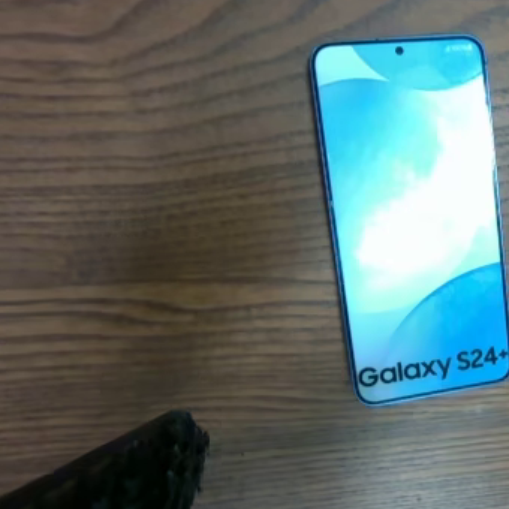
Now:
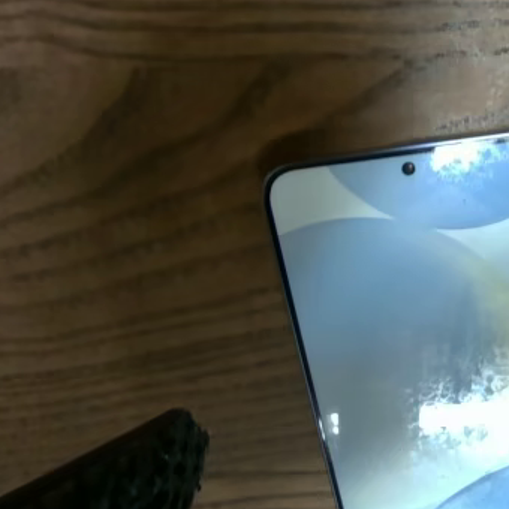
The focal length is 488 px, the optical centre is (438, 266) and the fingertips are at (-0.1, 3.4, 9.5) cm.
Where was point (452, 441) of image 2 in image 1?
[425, 250]
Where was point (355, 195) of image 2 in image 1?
[366, 64]
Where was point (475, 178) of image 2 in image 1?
[438, 60]
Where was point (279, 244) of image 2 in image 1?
[317, 94]
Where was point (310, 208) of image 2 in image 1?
[339, 70]
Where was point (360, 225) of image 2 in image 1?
[368, 83]
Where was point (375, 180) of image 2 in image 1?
[379, 56]
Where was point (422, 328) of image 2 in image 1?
[406, 158]
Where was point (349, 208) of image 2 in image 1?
[362, 72]
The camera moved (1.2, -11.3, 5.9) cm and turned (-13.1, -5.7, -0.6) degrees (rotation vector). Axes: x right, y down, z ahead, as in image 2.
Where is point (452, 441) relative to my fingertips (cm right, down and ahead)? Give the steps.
In image 1: (425, 250)
Lens distortion: small
Without the rotation = (425, 250) rotated by (13.1, 5.7, 0.6) degrees = (475, 135)
Parallax in y = 135 - 441 = -306 px
Pixels from centre = 135 - 266 = -131 px
Depth = (focal length * move down - pixels from centre * move ahead) / parallax = (488 * (-11.3) - (-131) * 5.9) / (-306) = (-5514.4 - (-772.9)) / (-306) = -4741.5 / (-306) = 15.5 cm
Right of the camera = (x - centre x) * depth / focal length = (452 - 438) * 15.5 / 488 = 0.4 cm
Down from the camera = (y - centre y) * depth / focal length = (441 - 266) * 15.5 / 488 = 5.6 cm
From the fingertips = (right, down, depth) - fingertips = (0.4, 5.6, 15.5) - (-0.1, 3.4, 9.5) = (0.5, 2.2, 6.0) cm
Would the fingertips close on that exact spot? no
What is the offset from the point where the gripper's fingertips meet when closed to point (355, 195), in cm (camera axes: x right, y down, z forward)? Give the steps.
In image 1: (366, 64)
Lens distortion: small
Without the rotation = (366, 64) rotated by (13.1, 5.7, 0.6) degrees = (412, -81)
Parallax in y = -81 - 195 = -276 px
Pixels from centre = -81 - 266 = -347 px
Depth = (focal length * move down - pixels from centre * move ahead) / parallax = (488 * (-11.3) - (-347) * 5.9) / (-276) = (-5514.4 - (-2047.3)) / (-276) = -3467.1 / (-276) = 12.6 cm
Right of the camera = (x - centre x) * depth / focal length = (355 - 438) * 12.6 / 488 = -2.1 cm
Down from the camera = (y - centre y) * depth / focal length = (195 - 266) * 12.6 / 488 = -1.8 cm
From the fingertips = (right, down, depth) - fingertips = (-2.1, -1.8, 12.6) - (-0.1, 3.4, 9.5) = (-2.0, -5.2, 3.1) cm
Would the fingertips close on that exact spot? no
